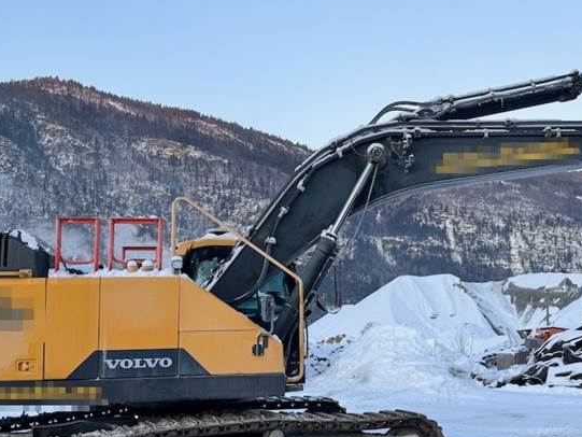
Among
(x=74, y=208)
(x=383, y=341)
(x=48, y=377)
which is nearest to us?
(x=48, y=377)

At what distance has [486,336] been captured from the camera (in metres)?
32.5

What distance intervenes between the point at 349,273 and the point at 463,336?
2408 centimetres

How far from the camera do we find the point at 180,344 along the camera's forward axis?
6.27 m

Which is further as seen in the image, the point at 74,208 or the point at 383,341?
the point at 74,208

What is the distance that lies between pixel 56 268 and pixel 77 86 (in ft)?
223

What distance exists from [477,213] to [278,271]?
6275cm

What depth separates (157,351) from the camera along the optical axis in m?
6.24

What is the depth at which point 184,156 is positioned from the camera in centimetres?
6634

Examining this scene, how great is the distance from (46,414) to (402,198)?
3544mm

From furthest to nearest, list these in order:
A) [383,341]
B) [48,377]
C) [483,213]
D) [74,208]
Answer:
[483,213] > [74,208] > [383,341] > [48,377]

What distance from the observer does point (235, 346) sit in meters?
6.35

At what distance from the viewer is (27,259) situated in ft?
20.8

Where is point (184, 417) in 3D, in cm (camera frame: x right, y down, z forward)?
(-83, 156, 645)

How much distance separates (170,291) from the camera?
20.7ft

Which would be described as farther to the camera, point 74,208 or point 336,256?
point 74,208

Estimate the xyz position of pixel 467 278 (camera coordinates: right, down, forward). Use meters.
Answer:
(12.81, 4.34, 58.04)

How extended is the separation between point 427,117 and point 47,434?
4.21 m

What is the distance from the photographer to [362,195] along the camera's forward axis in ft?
23.9

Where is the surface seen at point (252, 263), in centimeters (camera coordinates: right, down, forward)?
(-33, 39, 704)

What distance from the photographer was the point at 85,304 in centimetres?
622

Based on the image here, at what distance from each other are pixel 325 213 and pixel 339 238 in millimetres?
259
